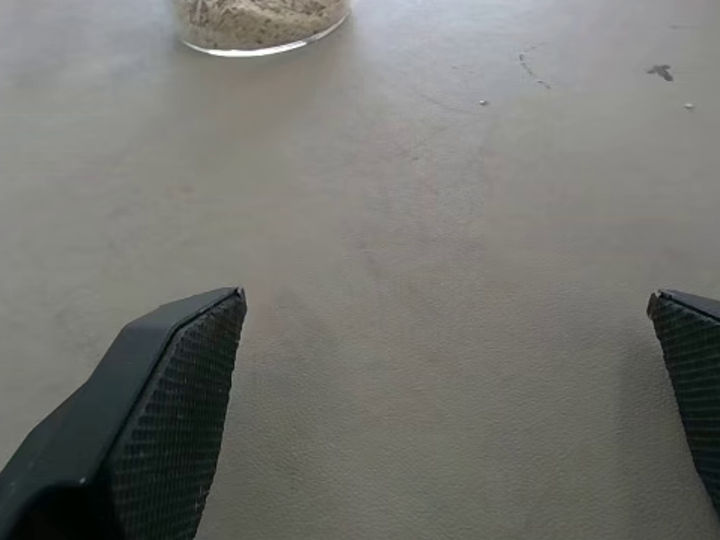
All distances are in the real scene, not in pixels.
Distance from point (36, 187) to point (546, 127)? Answer: around 13.0 centimetres
Give the depth of point (615, 476) relative to the camera. Answer: around 9.0 centimetres
Straight-line distance, point (600, 119) to point (113, 190)? Answer: around 12.4 centimetres
